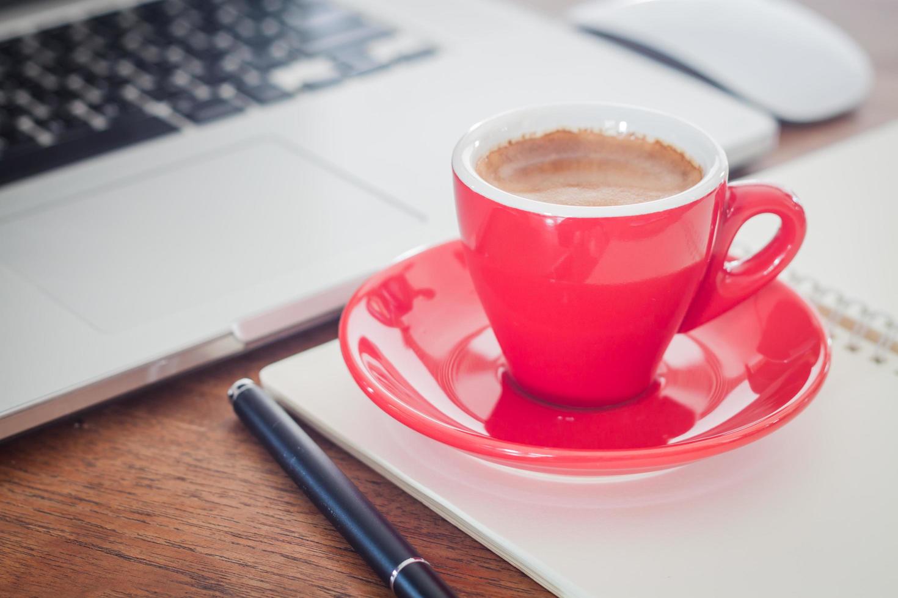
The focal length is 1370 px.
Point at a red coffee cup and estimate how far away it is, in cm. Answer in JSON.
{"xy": [609, 256], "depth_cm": 30.5}
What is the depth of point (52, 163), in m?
0.43
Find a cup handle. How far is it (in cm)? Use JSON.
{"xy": [754, 267], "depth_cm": 33.2}
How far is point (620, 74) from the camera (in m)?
0.49
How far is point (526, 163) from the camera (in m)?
0.34
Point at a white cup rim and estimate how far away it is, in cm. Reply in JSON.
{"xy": [589, 121], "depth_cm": 33.9}
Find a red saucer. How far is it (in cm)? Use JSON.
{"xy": [512, 428], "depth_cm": 32.2}
